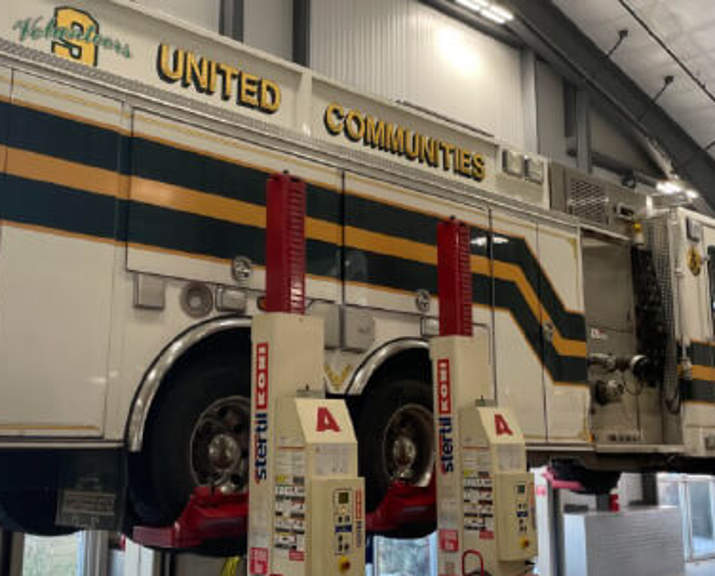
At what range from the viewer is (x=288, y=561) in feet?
13.0

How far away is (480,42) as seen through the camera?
13.8 metres

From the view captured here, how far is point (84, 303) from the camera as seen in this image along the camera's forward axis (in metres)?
3.92

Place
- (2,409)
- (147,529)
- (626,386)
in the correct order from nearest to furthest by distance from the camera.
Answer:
(2,409) < (147,529) < (626,386)

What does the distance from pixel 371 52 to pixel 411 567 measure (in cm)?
679

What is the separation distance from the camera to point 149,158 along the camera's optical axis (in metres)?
4.21

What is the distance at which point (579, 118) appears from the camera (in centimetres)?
1559

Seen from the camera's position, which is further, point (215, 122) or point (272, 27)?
point (272, 27)

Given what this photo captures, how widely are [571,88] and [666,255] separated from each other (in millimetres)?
8490

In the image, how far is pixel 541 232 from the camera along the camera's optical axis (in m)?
6.59

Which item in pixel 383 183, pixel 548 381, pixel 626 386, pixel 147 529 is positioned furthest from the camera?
pixel 626 386

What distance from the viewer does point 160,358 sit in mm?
4159

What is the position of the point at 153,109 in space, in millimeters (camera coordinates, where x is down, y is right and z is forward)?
(-811, -928, 4278)

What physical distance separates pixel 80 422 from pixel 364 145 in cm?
238

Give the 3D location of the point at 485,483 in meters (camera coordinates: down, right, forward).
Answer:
(1.03, 0.67, 5.05)

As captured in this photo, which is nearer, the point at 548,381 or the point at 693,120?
the point at 548,381

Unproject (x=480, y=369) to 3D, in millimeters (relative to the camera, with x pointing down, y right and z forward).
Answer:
(443, 665, 5204)

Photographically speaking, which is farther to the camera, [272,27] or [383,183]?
[272,27]

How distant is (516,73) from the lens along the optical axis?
48.0ft

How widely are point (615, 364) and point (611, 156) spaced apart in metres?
10.0

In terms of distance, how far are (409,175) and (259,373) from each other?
195 cm

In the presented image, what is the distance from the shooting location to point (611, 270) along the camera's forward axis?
777cm

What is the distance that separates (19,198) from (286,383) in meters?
1.33
